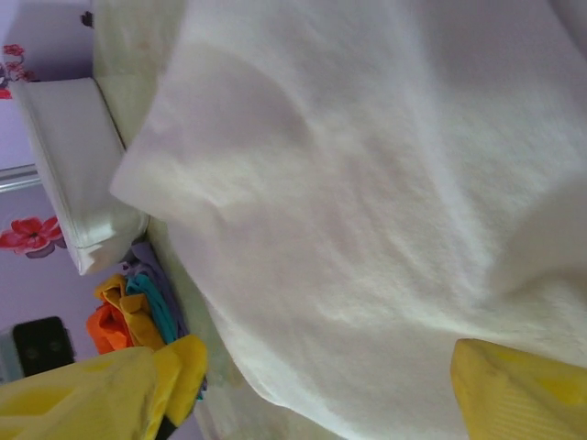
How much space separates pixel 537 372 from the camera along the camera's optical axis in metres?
0.071

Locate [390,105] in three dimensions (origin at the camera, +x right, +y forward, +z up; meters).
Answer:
(0.029, 0.109, 0.035)

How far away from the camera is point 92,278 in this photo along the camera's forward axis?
725 millimetres

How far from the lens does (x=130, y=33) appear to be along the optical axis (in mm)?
311

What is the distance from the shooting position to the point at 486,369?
0.252 feet

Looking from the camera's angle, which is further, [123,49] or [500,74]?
[123,49]

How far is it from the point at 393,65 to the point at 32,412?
0.122 metres

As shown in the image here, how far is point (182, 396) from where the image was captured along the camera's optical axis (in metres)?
0.246

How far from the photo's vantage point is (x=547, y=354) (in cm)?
10.4

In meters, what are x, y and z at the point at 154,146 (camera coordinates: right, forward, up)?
(-0.076, 0.190, 0.040)

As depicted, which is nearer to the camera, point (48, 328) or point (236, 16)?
point (236, 16)

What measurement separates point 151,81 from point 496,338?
0.314 metres

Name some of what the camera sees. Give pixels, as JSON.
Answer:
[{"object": "cloth", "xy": [367, 183]}]

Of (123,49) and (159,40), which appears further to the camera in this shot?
(123,49)

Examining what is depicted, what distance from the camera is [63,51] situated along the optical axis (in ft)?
1.520

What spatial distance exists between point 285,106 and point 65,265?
750 mm

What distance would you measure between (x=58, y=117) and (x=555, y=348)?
52.3 cm

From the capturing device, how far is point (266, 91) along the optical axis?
13.4 centimetres
